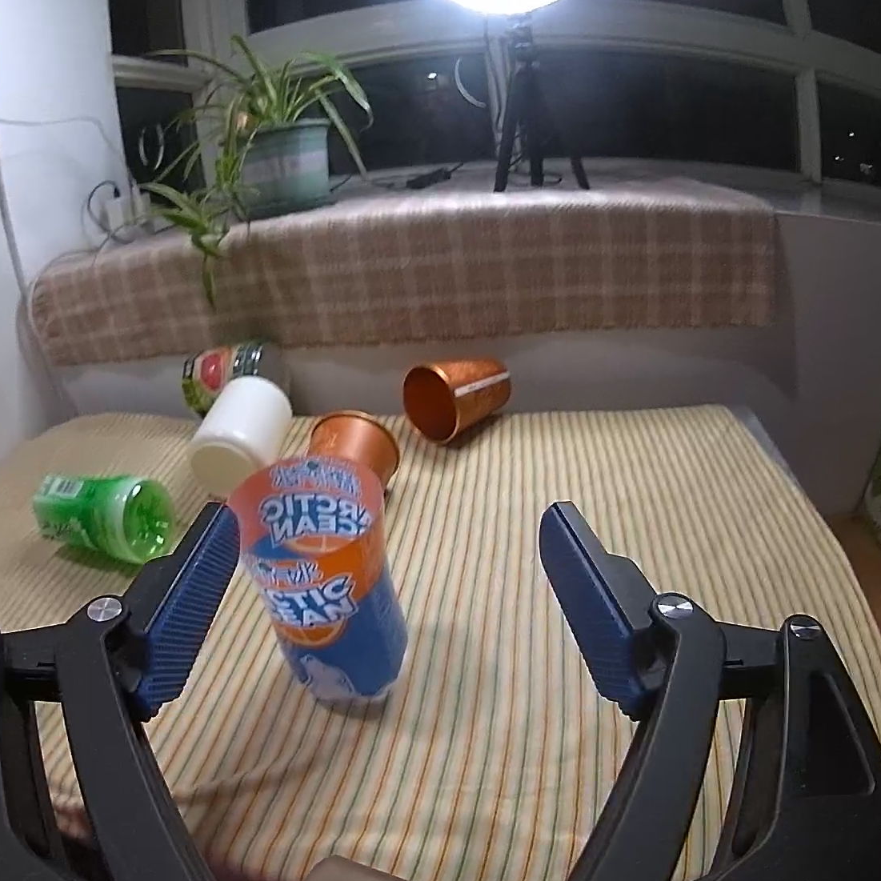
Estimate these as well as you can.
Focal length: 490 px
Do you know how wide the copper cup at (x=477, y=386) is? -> 6.2 cm.
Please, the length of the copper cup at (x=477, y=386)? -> 9.8 cm.
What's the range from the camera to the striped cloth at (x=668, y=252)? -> 40.7 cm.
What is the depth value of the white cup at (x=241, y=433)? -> 36.8 cm.
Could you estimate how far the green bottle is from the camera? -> 29.3 cm.
